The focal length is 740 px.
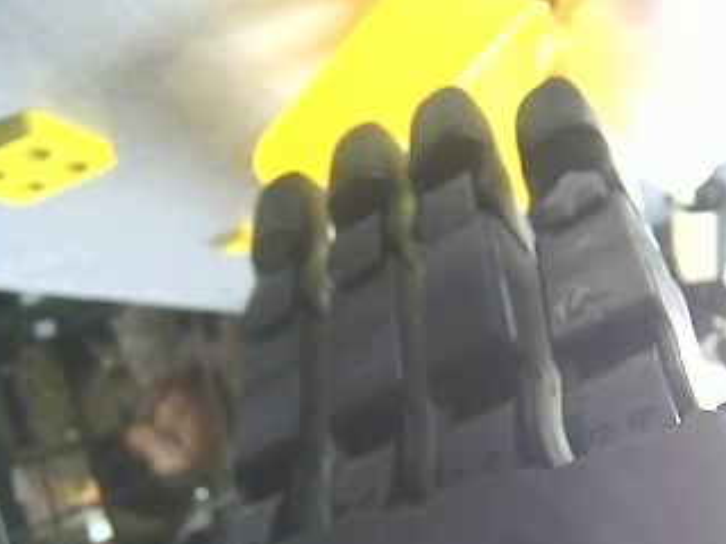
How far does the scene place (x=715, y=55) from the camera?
0.721 feet

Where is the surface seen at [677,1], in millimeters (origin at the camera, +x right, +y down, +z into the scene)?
(81, -69, 208)

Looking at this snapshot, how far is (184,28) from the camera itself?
0.23 m

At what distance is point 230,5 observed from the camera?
22.1cm

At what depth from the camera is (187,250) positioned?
0.42 meters

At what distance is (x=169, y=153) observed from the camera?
11.70 inches

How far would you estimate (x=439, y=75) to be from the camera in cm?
20.7

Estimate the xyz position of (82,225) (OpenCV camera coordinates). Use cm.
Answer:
(-12.7, -2.0, 34.4)

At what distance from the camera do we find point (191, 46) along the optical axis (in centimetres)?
23.4

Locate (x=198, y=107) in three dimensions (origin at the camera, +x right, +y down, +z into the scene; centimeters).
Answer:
(-5.7, -5.6, 26.9)

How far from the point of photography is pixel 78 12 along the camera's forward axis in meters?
0.20

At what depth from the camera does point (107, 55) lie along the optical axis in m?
0.23
